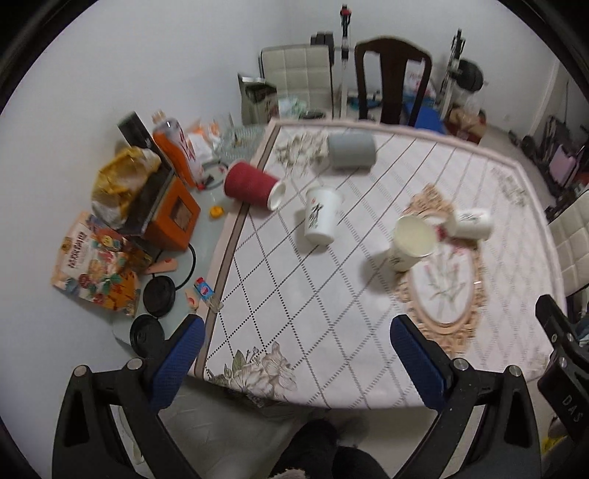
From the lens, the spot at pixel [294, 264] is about 15.8 inches away.
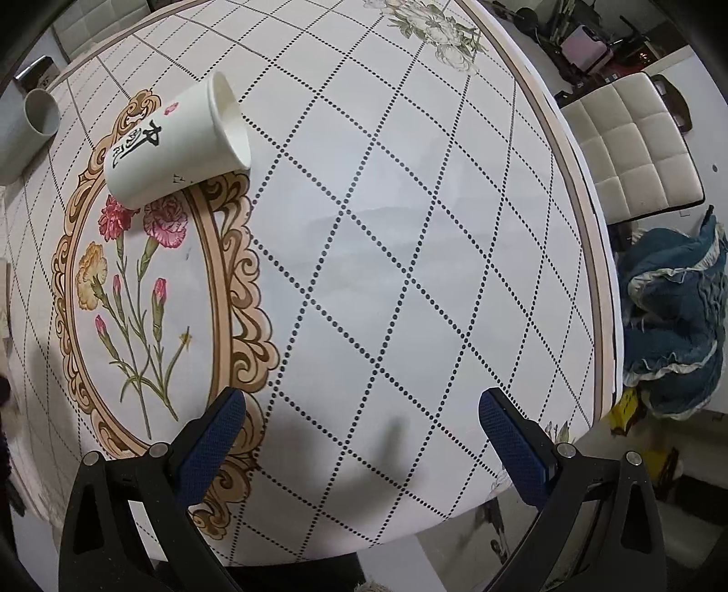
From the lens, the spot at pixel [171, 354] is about 6.1 inches away.
